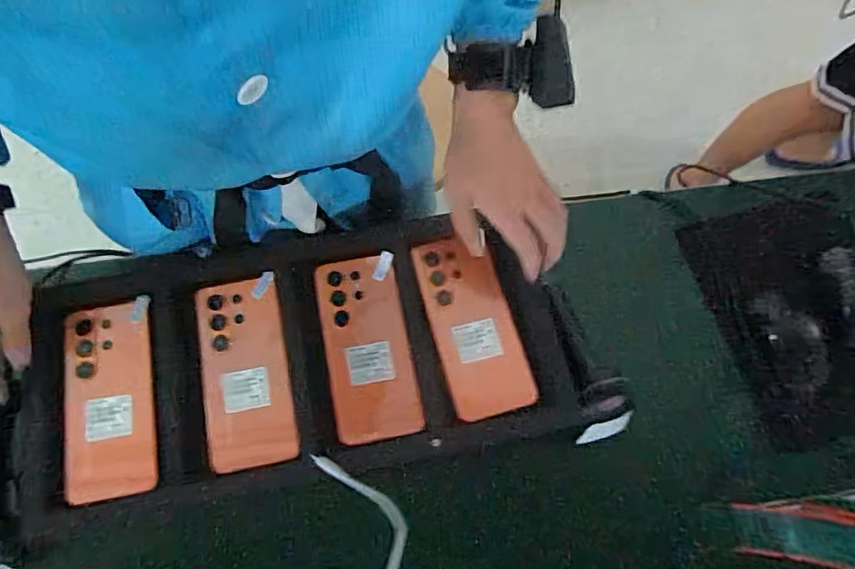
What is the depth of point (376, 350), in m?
0.498
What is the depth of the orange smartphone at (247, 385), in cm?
49.8
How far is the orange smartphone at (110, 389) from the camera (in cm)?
48.9
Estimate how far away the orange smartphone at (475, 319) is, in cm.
50.8
